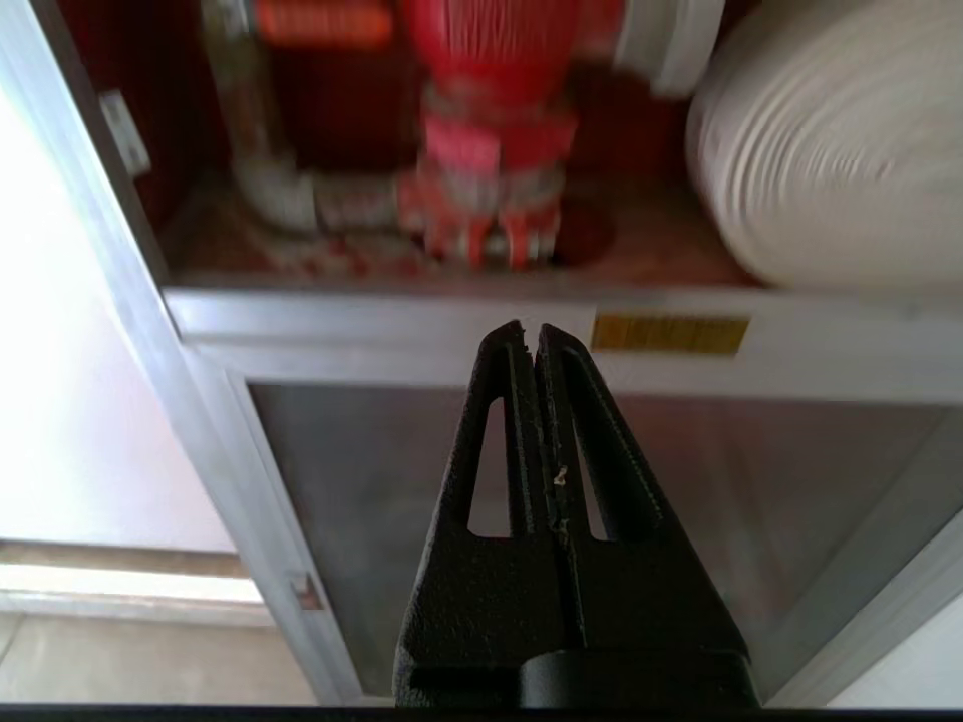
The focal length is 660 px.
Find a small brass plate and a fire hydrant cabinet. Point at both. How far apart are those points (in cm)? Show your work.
Small brass plate: at (671, 334), depth ≈ 40.1 cm
Fire hydrant cabinet: at (393, 321), depth ≈ 40.7 cm
Offset across the image ≈ 17.2 cm
Depth offset = 40.7 - 40.1 = 0.6 cm
Total distance = sqrt(offset across the image^2 + depth offset^2) = sqrt(17.2^2 + 0.6^2) = 17.2 cm
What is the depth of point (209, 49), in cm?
37.0
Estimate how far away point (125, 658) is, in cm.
117.1
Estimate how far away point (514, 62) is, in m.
0.332
